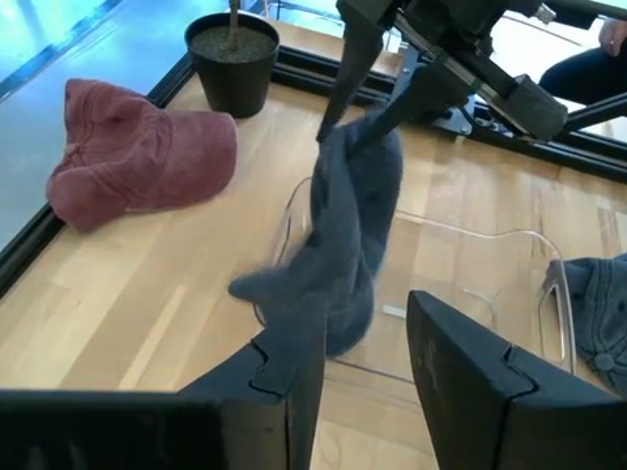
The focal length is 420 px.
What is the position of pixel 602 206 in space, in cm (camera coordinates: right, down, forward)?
(41.5, -4.0, 59.0)

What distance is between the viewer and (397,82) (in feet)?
2.20

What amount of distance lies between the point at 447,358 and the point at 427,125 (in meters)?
0.61

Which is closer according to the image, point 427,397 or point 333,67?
point 427,397

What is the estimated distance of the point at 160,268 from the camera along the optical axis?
0.46 meters

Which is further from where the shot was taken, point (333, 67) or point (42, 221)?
point (333, 67)

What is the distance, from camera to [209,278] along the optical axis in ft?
1.49

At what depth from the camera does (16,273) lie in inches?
16.71

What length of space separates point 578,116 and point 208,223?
52.2 cm

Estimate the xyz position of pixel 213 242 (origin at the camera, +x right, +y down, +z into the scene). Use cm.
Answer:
(-11.3, 0.8, 48.3)

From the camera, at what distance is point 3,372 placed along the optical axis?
1.231 feet

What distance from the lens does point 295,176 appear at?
55.9 cm

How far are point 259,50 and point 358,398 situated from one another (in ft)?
1.49

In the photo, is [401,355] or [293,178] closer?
[401,355]

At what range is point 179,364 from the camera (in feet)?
1.30

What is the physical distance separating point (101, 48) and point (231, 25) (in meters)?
2.09

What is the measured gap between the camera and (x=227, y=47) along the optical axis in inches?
22.23

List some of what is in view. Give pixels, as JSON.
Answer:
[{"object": "hanging hat", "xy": [349, 223]}]
